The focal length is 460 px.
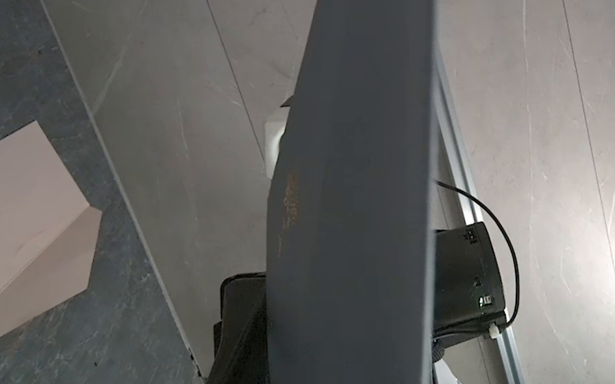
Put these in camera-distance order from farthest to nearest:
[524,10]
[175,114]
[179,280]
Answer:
[179,280]
[175,114]
[524,10]

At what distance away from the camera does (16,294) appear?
52.3 cm

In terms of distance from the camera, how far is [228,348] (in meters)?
0.211

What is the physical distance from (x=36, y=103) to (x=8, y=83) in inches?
1.46

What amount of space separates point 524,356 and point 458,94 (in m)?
0.447

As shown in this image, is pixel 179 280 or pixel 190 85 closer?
pixel 190 85

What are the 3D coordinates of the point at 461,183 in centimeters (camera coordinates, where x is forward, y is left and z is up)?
(68.0, -24.2, 1.4)

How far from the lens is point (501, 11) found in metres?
0.620

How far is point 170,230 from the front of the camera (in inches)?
32.24

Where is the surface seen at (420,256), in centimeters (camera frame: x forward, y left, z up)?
(8.2, -2.1, -1.1)

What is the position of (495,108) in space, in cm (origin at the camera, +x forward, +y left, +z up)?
(65.7, -29.0, 12.1)

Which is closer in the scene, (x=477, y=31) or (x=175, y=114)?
(x=477, y=31)

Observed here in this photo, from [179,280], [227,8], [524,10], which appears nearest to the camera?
[524,10]

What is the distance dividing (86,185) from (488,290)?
55.2 centimetres

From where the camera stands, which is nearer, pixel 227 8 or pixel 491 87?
pixel 491 87

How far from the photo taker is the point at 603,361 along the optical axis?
2.398 feet

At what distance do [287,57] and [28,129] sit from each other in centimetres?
32.3

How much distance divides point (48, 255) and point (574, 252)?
0.720m

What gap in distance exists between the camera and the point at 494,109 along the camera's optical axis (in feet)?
2.160

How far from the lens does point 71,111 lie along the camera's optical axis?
0.671m

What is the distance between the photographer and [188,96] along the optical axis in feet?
2.469

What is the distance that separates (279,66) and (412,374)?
66.5cm

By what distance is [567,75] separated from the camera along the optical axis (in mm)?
623
